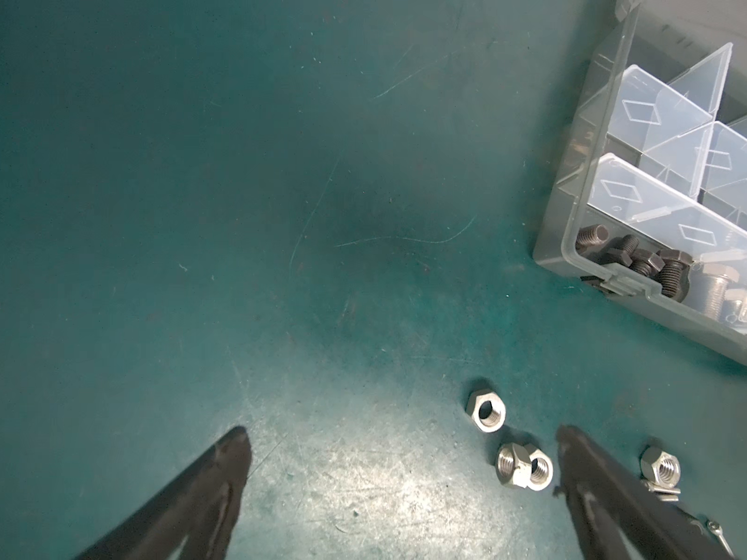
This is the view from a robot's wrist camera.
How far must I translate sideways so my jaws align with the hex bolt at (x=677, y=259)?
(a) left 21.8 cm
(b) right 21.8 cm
(b) right 21.8 cm
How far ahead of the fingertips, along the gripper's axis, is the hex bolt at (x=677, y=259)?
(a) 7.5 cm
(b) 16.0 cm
(b) 16.0 cm
